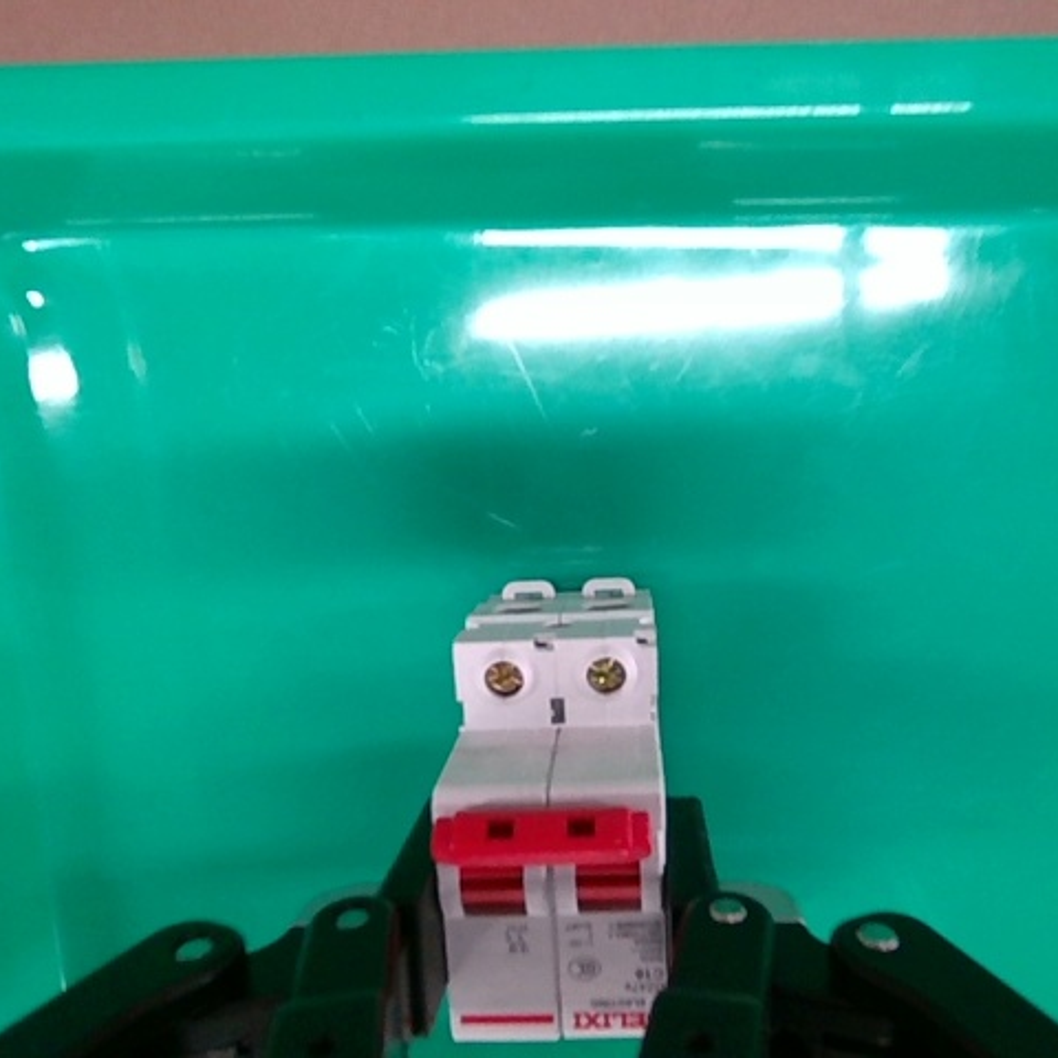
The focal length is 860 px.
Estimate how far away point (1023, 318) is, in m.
0.180
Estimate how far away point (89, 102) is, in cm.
14.8
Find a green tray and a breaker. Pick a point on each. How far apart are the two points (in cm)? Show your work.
Green tray: at (904, 353), depth ≈ 18.2 cm
Breaker: at (552, 787), depth ≈ 13.5 cm
Offset across the image ≈ 10.6 cm
Depth offset = 18.2 − 13.5 = 4.7 cm
Total distance = √(offset across the image² + depth offset²) = √(10.6² + 4.7²) = 11.6 cm
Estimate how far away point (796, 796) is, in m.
0.200
